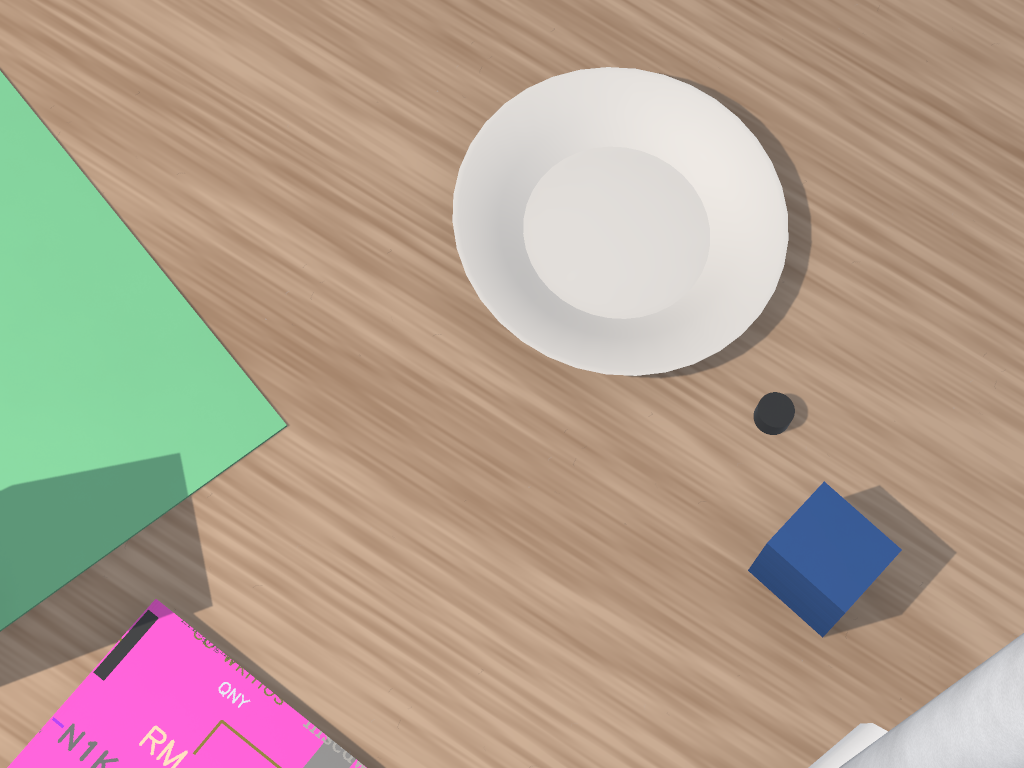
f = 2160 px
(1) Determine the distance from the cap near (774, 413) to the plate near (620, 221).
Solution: 5.1 in.
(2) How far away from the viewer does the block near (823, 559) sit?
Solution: 40.2 in.
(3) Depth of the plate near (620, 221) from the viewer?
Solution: 44.2 in.
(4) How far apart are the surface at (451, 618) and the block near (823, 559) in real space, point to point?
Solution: 7.1 in.
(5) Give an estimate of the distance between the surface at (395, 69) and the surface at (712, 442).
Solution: 10.3 in.
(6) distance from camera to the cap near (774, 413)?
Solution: 42.7 in.
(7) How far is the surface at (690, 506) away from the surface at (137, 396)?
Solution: 11.0 in.
